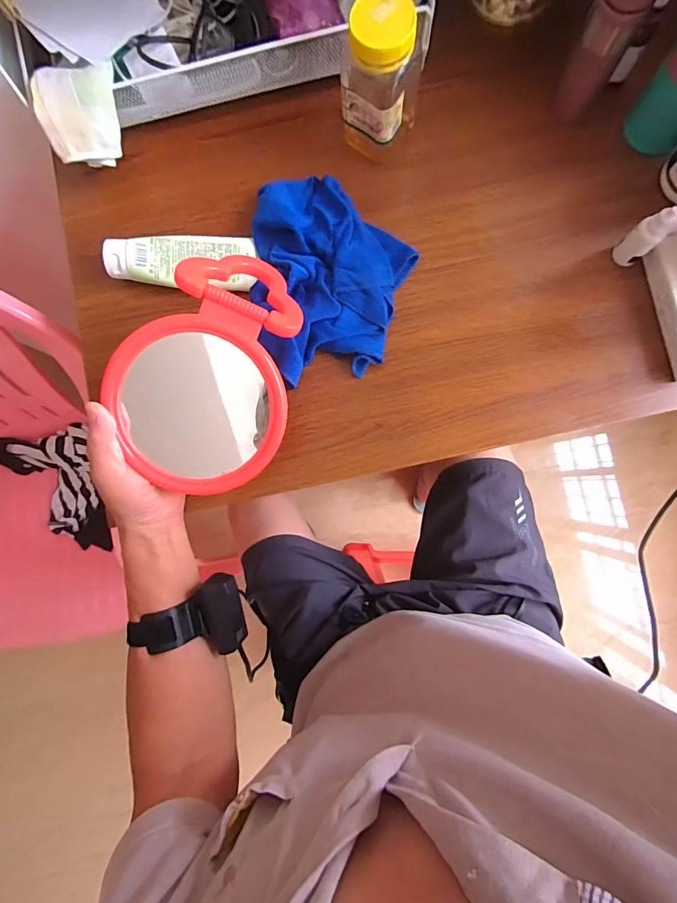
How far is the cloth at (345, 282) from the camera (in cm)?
42.1
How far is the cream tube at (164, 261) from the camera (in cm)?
42.7
